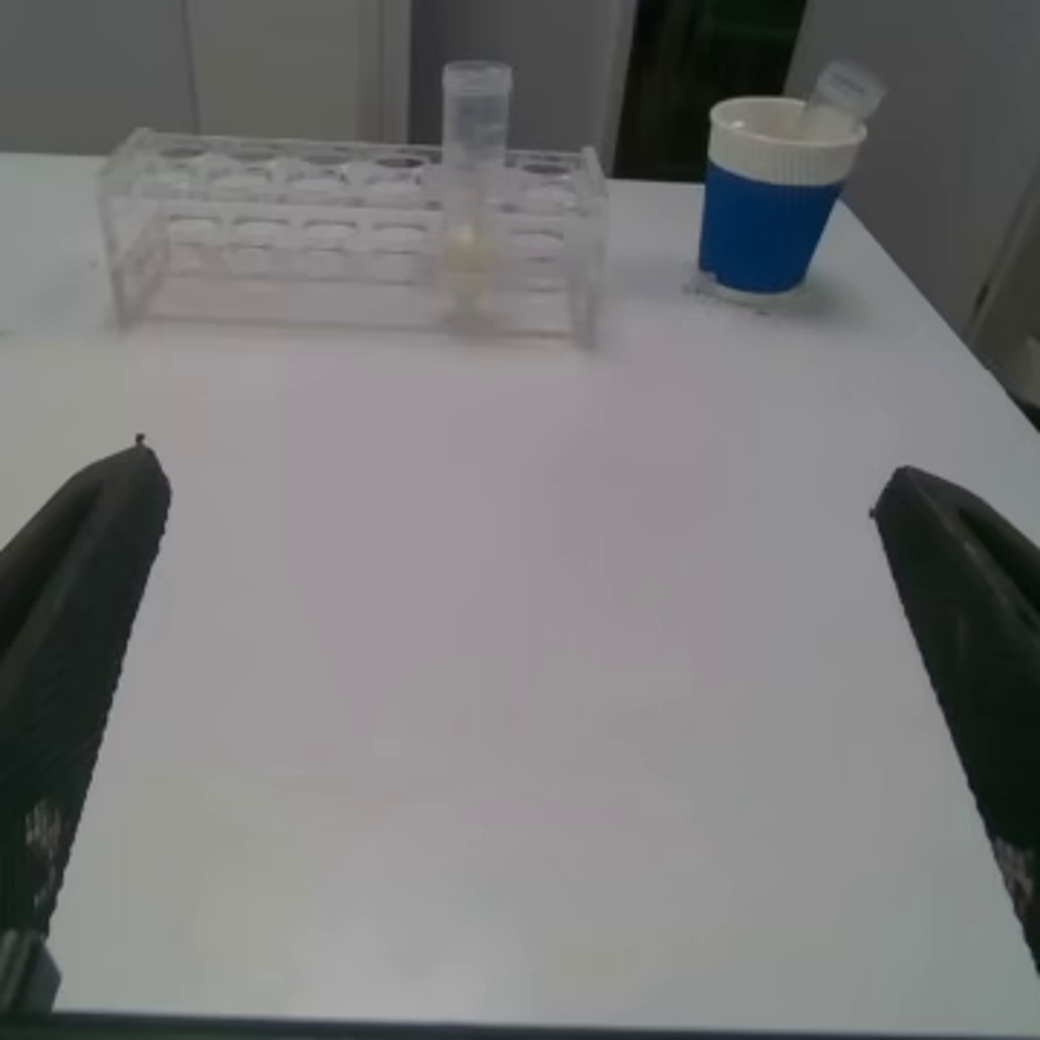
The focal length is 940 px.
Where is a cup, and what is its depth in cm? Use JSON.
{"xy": [781, 157], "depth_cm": 45.5}
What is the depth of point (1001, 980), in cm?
22.7
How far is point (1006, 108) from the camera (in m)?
1.361
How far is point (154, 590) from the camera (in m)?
0.321
